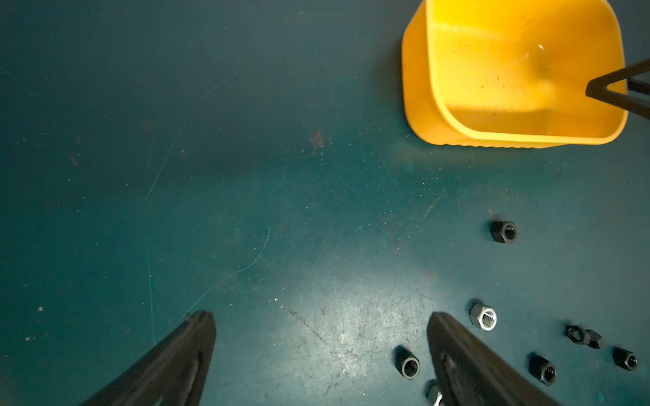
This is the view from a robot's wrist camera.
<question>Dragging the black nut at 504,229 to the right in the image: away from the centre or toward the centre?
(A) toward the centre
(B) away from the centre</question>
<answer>B</answer>
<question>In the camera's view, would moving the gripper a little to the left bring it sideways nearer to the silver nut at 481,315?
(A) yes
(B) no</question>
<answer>B</answer>
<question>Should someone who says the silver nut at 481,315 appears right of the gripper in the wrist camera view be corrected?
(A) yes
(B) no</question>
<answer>B</answer>
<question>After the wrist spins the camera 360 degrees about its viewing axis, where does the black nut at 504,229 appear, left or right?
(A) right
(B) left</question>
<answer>A</answer>
